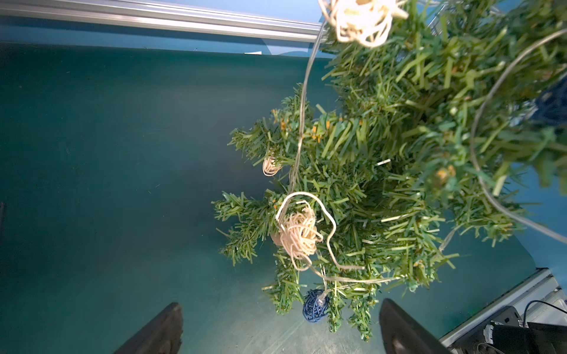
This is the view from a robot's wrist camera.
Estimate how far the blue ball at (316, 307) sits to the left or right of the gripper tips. Right by 3.8 cm.
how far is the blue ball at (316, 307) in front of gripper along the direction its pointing 7.1 cm.
